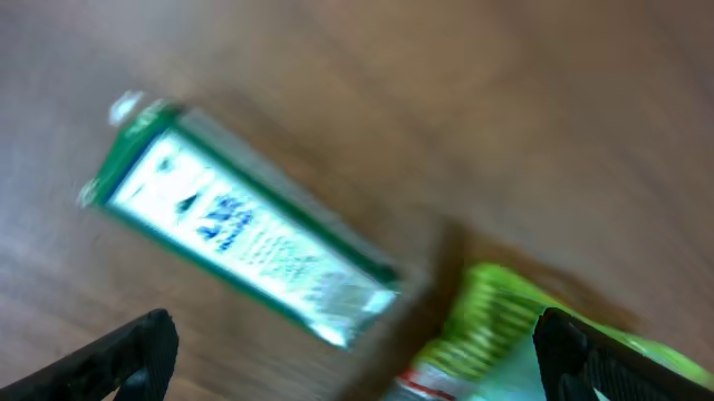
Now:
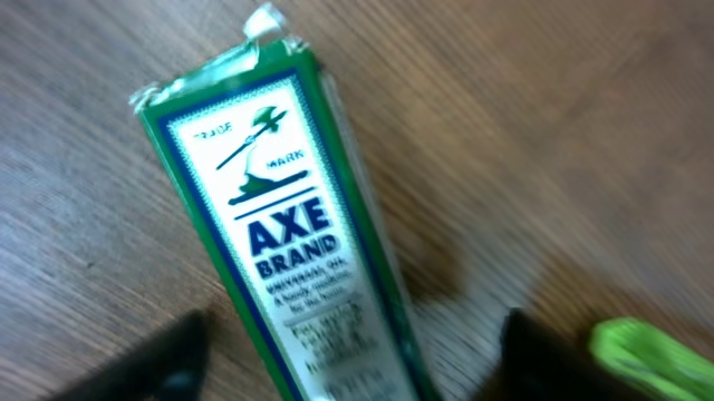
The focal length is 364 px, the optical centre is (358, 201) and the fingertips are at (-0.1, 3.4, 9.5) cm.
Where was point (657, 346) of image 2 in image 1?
[508, 283]
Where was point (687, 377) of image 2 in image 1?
[522, 297]
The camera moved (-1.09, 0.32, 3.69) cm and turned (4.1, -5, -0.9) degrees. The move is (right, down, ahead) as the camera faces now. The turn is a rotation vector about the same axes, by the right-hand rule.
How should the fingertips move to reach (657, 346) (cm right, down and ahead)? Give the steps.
Same point in image 1: (508, 283)
Lens distortion: small
Corrected for the turn = (508, 283) rotated by (-4.1, 5, 0.9) degrees = (548, 318)
Disparity in x = 548 − 657 = -109 px
Pixels from centre = 548 − 358 = 190 px
Depth = (focal length × move right − pixels from centre × move ahead) ÷ disparity = (364 × (-1.09) − 190 × 3.69) ÷ (-109) = (-396.76 − 701.1) ÷ (-109) = -1097.86 ÷ (-109) = 10.1 cm
Right of the camera = (x − centre x) × depth ÷ focal length = (657 − 358) × 10.1 ÷ 364 = 8.3 cm
Down from the camera = (y − centre y) × depth ÷ focal length = (346 − 201) × 10.1 ÷ 364 = 4.0 cm
From the fingertips = (right, down, depth) − fingertips = (8.3, 4.0, 10.1) − (-0.1, 3.4, 9.5) = (8.4, 0.6, 0.6) cm
Between the fingers? no
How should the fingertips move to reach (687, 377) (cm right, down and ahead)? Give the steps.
Same point in image 1: (522, 297)
Lens distortion: small
Corrected for the turn = (522, 297) rotated by (-4.1, 5, 0.9) degrees = (564, 334)
Disparity in x = 564 − 687 = -123 px
Pixels from centre = 564 − 358 = 206 px
Depth = (focal length × move right − pixels from centre × move ahead) ÷ disparity = (364 × (-1.09) − 206 × 3.69) ÷ (-123) = (-396.76 − 760.14) ÷ (-123) = -1156.9 ÷ (-123) = 9.4 cm
Right of the camera ≈ 8.7 cm
Down from the camera ≈ 4.6 cm
From the fingertips = (right, down, depth) − fingertips = (8.7, 4.6, 9.4) − (-0.1, 3.4, 9.5) = (8.8, 1.2, -0.1) cm
Between the fingers? no
